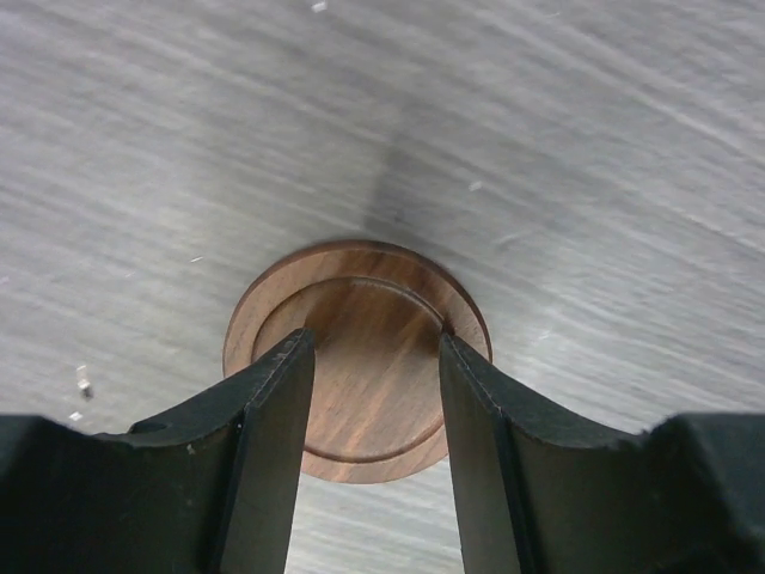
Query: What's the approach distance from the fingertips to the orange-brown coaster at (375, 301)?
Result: 1.0 cm
